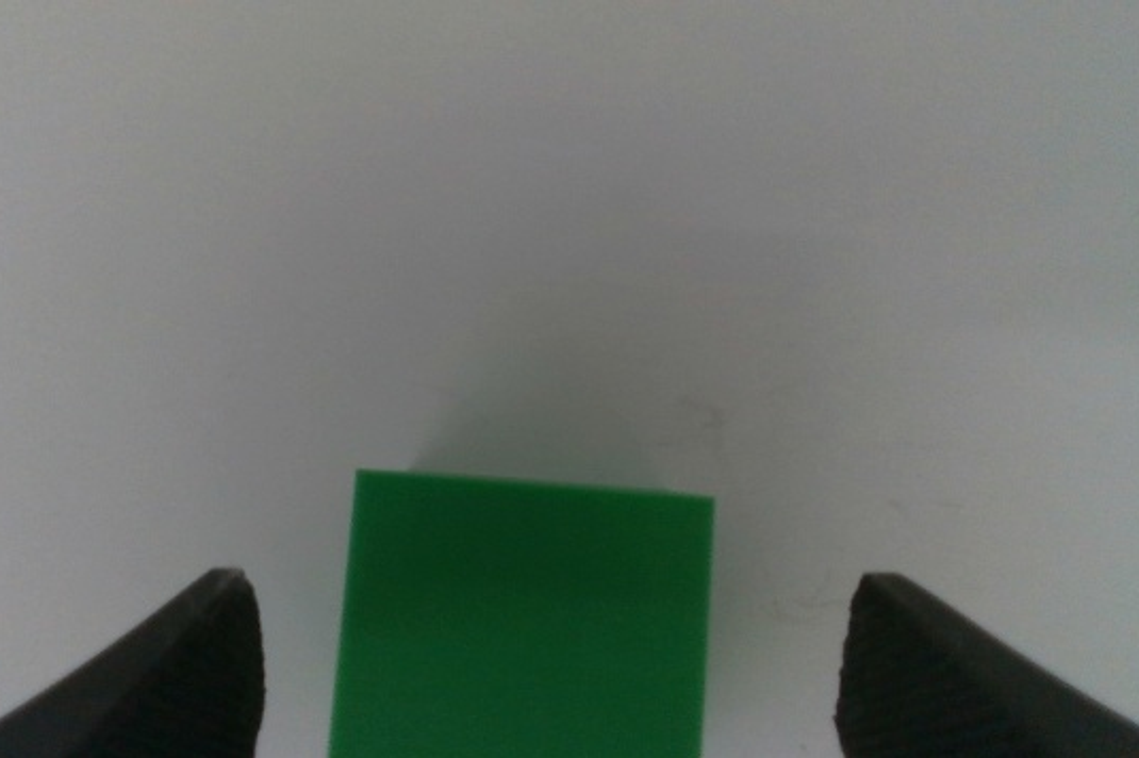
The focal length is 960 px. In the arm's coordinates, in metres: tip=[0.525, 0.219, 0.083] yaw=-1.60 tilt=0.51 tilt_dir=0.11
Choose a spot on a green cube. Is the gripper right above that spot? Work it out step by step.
Green cube: pixel (529, 618)
Going straight down, the gripper lands at: (557, 621)
Error right in the image ≈ -0.004 m
Error up in the image ≈ 0.000 m
Image right, in the arm's axes = (cos(yaw), sin(yaw)) = (cos(-1.60), sin(-1.60)) = (-0.029, -1.000)
Image up, in the arm's axes = (-sin(yaw), cos(yaw)) = (1.000, -0.029)
Move = error right × image right + error up × image up = -0.004 × (-0.029, -1.000) + 0.000 × (1.000, -0.029) = (0.000, 0.004) m
Target = tip + move = (0.525, 0.219) + (0.000, 0.004) = (0.525, 0.223) m
Length of the move = √(0.000² + 0.004²) = 0.004 m
Lined up (within 0.02 m)? 0.004 < 0.02, so yes
